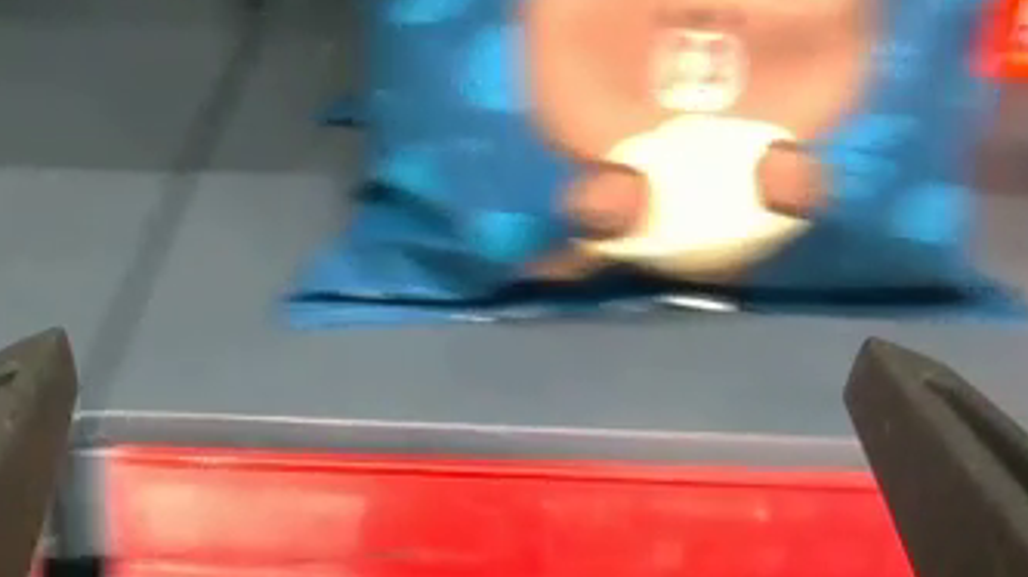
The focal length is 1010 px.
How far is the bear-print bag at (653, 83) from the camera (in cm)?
26.0
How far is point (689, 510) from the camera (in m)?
0.243
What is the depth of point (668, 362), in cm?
26.9
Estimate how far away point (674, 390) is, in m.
0.259
